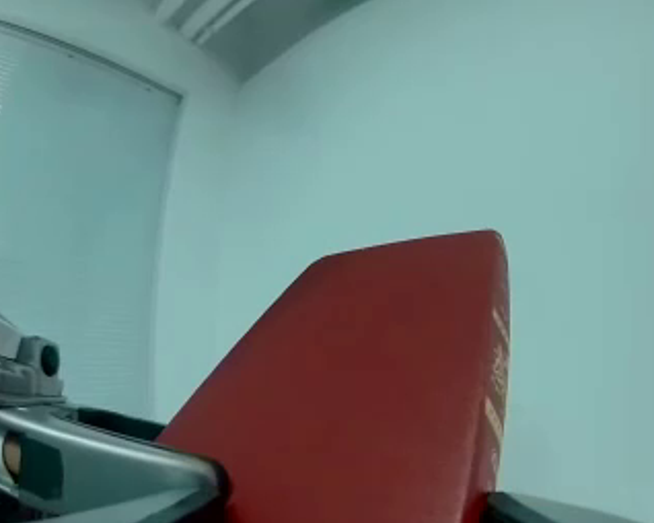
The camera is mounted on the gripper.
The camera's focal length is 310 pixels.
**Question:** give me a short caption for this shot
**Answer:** red book held in a gripper

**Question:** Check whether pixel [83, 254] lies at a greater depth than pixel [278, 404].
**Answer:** Yep.

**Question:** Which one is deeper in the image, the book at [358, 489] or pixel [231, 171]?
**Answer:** Pixel [231, 171].

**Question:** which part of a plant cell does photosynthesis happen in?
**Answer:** the chloroplast

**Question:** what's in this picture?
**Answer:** a red hardcover book is up close between gripper jaws, with a pale wall and a window with closed blinds behind it.

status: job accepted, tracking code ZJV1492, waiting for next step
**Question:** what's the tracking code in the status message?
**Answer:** ZJV1492

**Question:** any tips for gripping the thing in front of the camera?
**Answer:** hold it firmly across its covers so it stays shut and doesn't slip.

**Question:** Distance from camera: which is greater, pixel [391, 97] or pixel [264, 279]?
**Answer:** Pixel [264, 279].

